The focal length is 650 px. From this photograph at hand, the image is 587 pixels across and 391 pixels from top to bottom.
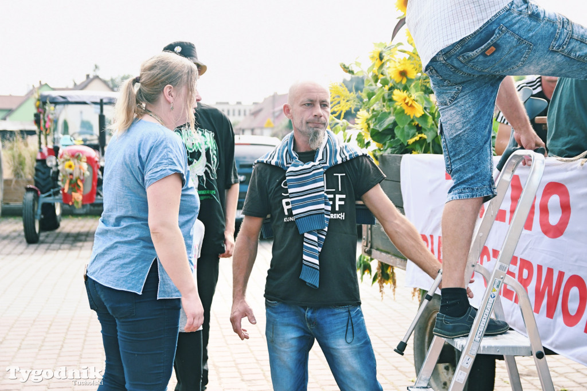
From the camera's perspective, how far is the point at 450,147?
2537 millimetres

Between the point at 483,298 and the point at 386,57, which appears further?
the point at 386,57

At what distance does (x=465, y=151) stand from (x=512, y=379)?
3.12ft

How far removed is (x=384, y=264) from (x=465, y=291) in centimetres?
260

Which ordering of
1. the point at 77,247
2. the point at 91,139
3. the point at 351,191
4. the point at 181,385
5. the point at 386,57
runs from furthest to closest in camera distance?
the point at 91,139 > the point at 77,247 > the point at 386,57 > the point at 181,385 > the point at 351,191

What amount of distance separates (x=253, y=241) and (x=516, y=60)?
1453mm

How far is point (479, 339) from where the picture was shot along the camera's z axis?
2.27m

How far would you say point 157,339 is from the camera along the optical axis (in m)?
2.50

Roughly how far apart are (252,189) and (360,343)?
862mm

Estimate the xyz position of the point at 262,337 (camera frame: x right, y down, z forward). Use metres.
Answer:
(-0.29, 1.34, 6.07)

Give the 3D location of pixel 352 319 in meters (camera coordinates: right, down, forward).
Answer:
(0.26, 0.54, 2.82)

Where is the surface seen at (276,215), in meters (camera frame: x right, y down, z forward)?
(-0.08, 0.09, 2.98)

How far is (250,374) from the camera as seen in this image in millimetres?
4988

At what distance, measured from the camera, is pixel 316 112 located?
9.68 ft

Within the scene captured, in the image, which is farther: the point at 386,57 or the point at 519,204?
the point at 386,57

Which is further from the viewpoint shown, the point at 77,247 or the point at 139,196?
the point at 77,247

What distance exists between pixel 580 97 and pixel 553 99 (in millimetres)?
201

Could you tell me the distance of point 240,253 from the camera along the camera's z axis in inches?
121

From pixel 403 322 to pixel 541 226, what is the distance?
3.83m

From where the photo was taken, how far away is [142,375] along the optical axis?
2.49m

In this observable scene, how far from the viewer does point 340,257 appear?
2861 millimetres

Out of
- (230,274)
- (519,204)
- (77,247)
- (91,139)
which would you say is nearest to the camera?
(519,204)

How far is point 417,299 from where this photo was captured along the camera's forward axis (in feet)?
25.5
